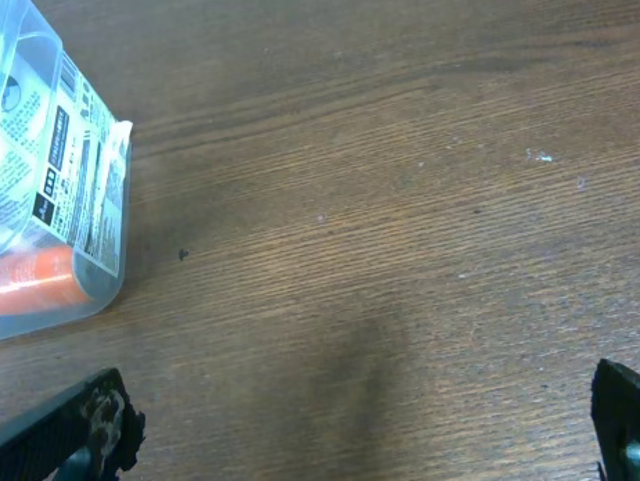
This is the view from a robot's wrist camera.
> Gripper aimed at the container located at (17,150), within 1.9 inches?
no
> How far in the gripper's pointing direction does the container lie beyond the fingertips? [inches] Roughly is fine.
3 inches
